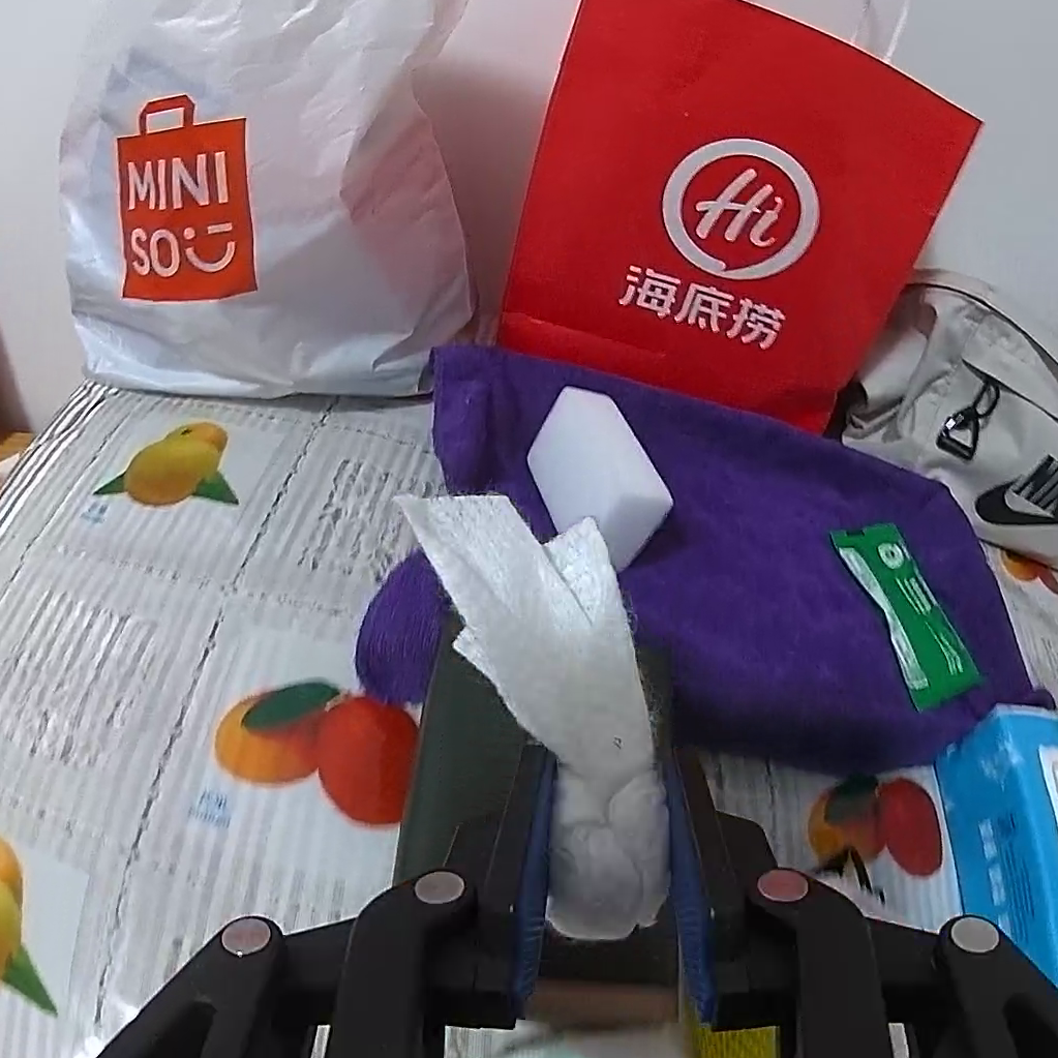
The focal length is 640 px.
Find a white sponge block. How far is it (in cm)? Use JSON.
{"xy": [591, 466], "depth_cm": 28.0}
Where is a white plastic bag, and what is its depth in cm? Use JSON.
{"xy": [263, 229], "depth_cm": 21.2}
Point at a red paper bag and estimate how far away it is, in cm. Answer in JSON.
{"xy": [739, 187], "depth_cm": 28.0}
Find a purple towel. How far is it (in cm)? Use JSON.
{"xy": [746, 533], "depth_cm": 35.7}
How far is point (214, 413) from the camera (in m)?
0.300
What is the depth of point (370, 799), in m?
0.211
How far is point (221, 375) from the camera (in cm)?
28.8
